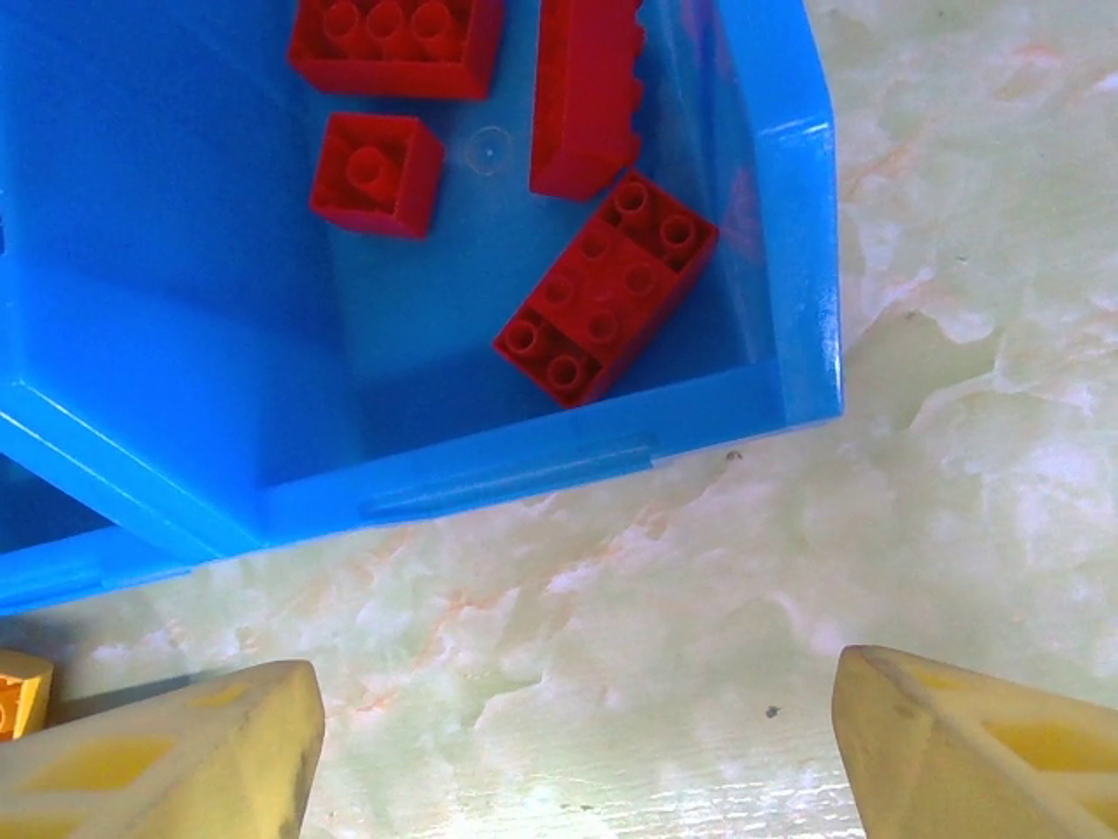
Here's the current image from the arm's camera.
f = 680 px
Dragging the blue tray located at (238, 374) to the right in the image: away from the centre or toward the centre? toward the centre
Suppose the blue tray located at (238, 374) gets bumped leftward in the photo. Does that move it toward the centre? no
